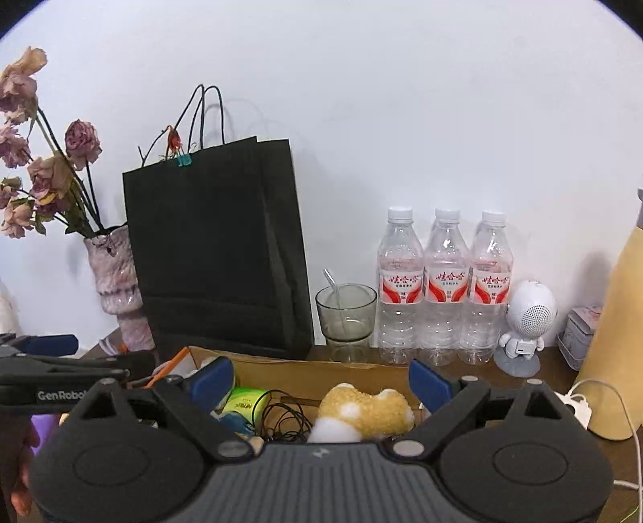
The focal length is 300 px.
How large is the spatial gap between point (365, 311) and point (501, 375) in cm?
23.0

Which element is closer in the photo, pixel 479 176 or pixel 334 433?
pixel 334 433

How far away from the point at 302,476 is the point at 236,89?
47.1 cm

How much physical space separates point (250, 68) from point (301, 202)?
223 mm

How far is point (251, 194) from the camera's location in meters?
0.307

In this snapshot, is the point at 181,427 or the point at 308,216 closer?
the point at 181,427

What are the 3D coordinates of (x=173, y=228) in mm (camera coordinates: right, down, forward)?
(-197, -81, 357)

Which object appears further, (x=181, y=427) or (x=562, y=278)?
(x=562, y=278)

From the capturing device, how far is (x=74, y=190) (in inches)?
13.21

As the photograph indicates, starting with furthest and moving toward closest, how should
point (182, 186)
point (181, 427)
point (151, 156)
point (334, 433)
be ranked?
point (151, 156), point (182, 186), point (334, 433), point (181, 427)

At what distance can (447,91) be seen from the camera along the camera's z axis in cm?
29.9

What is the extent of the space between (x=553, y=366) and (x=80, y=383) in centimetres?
55.4

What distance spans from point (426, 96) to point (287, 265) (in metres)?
0.290

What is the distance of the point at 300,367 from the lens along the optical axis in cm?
34.5

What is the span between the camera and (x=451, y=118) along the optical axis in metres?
0.315

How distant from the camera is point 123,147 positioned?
0.437 meters

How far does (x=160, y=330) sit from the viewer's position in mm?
432

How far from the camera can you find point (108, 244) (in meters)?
0.390

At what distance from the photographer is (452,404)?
7.3 centimetres

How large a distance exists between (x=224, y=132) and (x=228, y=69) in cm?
10.6

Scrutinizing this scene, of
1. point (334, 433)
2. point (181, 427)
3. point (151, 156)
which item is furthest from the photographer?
point (151, 156)

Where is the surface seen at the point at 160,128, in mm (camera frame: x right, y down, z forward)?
(-281, -280, 408)

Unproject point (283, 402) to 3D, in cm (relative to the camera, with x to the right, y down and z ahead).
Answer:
(-5.1, 14.7, 37.1)
